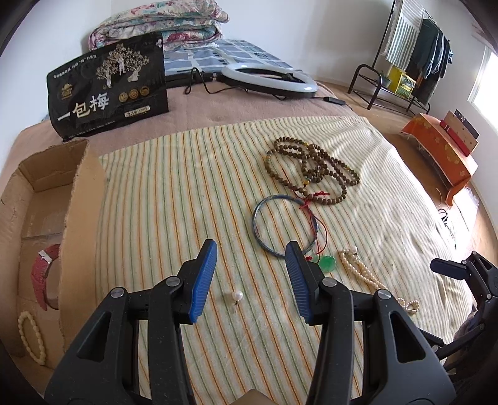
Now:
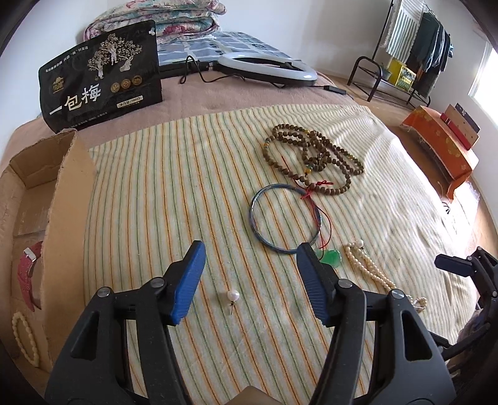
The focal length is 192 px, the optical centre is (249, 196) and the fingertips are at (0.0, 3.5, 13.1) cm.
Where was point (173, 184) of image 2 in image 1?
[181, 194]
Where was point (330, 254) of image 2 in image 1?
[326, 260]
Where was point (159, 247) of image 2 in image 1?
[169, 252]
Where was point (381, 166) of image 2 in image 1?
[377, 177]
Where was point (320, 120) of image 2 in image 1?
[319, 132]
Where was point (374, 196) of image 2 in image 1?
[369, 206]
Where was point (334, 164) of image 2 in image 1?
[331, 175]
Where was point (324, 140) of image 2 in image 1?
[322, 153]
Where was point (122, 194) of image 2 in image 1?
[132, 201]
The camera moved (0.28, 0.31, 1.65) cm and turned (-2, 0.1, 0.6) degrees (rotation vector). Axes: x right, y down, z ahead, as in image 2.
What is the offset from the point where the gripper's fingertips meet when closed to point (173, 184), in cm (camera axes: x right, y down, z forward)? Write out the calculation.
In image 1: (181, 194)
Lens distortion: small
With the camera's turn undone = (181, 194) rotated by (2, -0.1, -0.6) degrees = (181, 188)
Shift in x = 181 − 173 = 8 px, too small to triangulate
Depth by eye ≈ 17.9 cm
Right of the camera ≈ -7.5 cm
Down from the camera ≈ -1.2 cm
From the fingertips = (right, down, depth) − fingertips = (-7.5, -1.2, 17.9) − (0.0, 3.5, 13.1) = (-7.5, -4.7, 4.8) cm
Between the fingers? no
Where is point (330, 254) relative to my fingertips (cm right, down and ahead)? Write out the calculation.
In image 1: (326, 260)
Lens distortion: too large to triangulate
Depth by eye ≈ 15.7 cm
Right of the camera ≈ 7.3 cm
Down from the camera ≈ 5.3 cm
From the fingertips = (right, down, depth) − fingertips = (7.3, 5.3, 15.7) − (0.0, 3.5, 13.1) = (7.3, 1.8, 2.6) cm
Between the fingers? no
